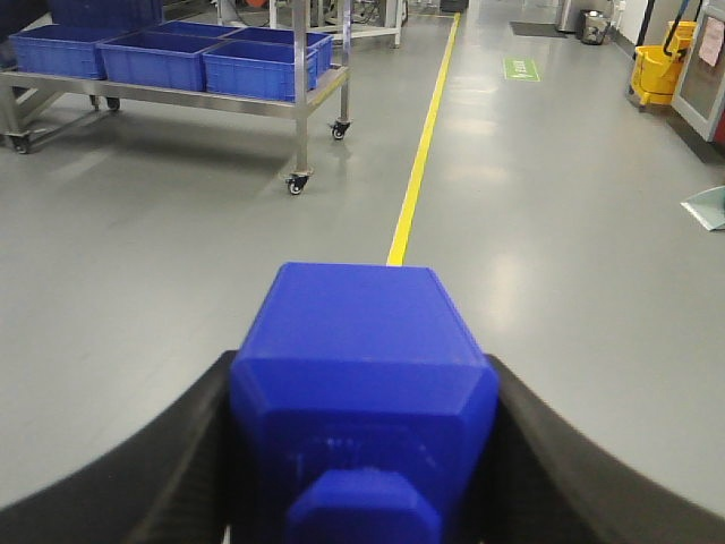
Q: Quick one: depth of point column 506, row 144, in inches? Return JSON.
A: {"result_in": 121.4}
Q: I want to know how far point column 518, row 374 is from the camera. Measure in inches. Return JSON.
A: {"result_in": 61.4}
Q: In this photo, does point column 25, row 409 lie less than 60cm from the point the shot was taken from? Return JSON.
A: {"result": false}
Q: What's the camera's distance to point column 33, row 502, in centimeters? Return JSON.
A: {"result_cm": 6.7}
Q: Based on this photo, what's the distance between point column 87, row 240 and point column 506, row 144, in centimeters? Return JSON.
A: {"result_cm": 212.7}
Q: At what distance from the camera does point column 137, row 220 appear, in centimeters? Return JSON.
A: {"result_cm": 220.0}
